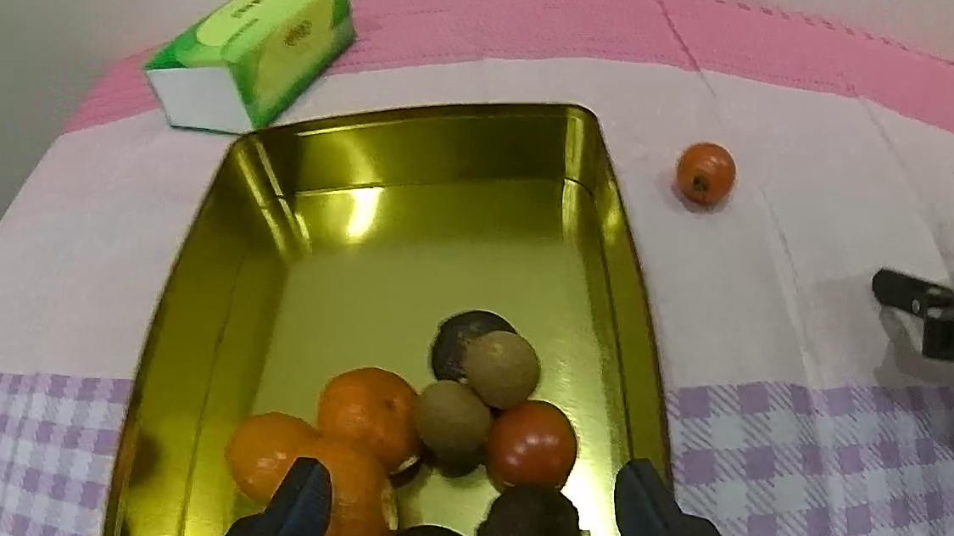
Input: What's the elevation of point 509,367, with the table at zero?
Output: 3.8 centimeters
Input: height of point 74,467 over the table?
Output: 0.0 centimeters
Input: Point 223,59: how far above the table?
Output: 5.9 centimeters
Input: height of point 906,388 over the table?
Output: 0.0 centimeters
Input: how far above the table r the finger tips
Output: 5.5 centimeters
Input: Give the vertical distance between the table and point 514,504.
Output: 3.3 centimeters
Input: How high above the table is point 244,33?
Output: 6.2 centimeters
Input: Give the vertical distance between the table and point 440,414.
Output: 3.2 centimeters
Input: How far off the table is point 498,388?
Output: 3.4 centimeters
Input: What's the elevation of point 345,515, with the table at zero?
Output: 4.9 centimeters
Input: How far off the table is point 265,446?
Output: 3.0 centimeters
